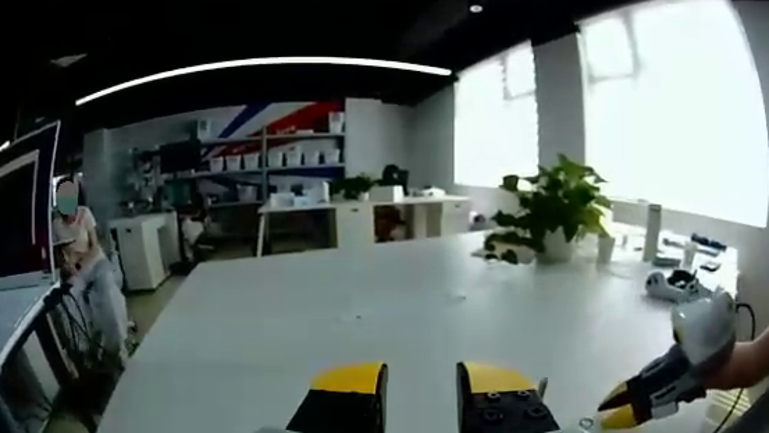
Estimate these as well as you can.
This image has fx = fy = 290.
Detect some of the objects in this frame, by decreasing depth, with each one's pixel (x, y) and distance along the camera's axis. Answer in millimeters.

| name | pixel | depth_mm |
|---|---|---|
| white storage bin | [335, 119] | 4442 |
| white storage bin | [294, 158] | 4219 |
| white storage bin | [276, 159] | 4099 |
| white storage bin | [246, 192] | 3931 |
| white cabinet | [449, 217] | 3308 |
| white storage bin | [392, 192] | 3121 |
| white cabinet | [353, 222] | 2936 |
| green potted plant | [559, 205] | 910 |
| white cup | [606, 242] | 856 |

